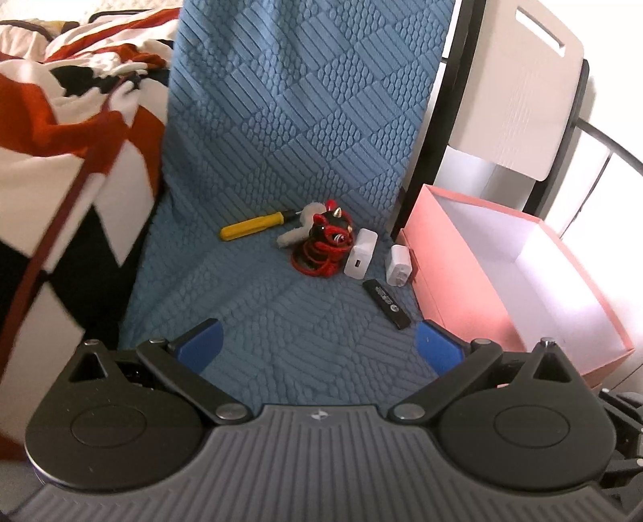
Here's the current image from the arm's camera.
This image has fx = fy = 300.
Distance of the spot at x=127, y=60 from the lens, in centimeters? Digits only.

39.2

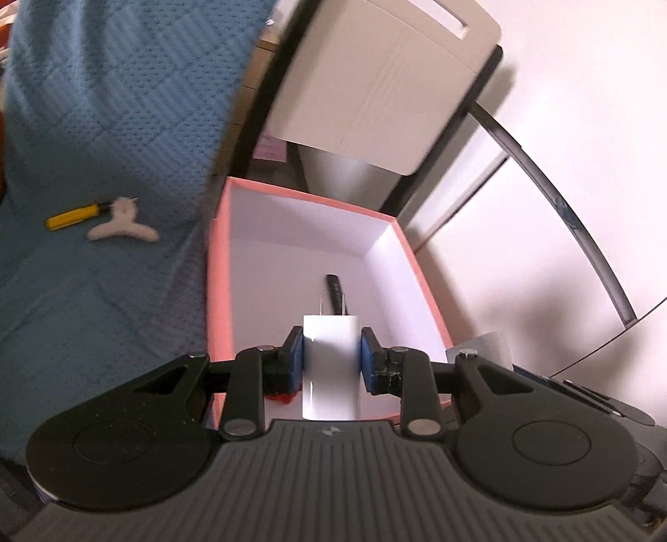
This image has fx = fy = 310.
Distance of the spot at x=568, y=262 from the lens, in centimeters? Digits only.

40.5

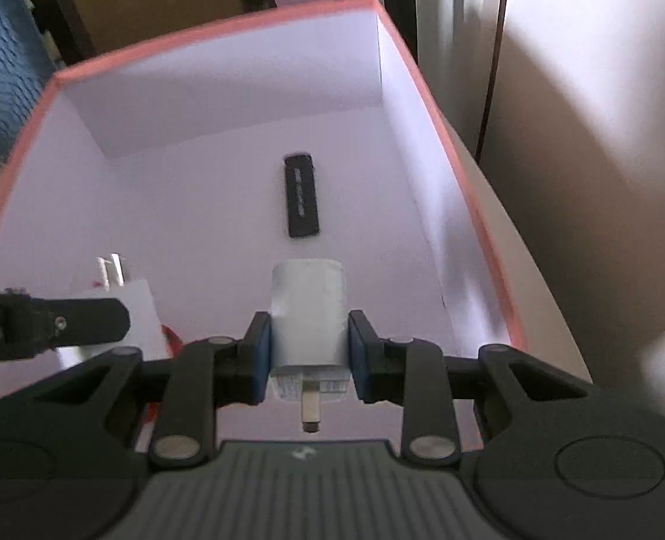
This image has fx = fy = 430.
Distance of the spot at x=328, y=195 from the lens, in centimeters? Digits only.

34.8

